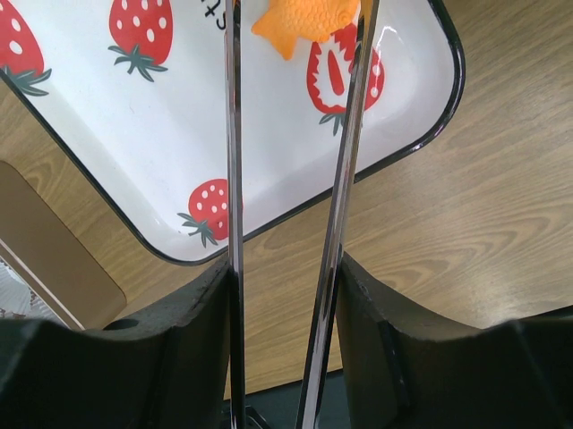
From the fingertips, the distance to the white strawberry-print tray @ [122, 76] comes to 19.0 cm.
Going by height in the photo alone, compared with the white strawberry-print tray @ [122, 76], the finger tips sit lower.
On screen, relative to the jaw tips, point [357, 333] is lower.
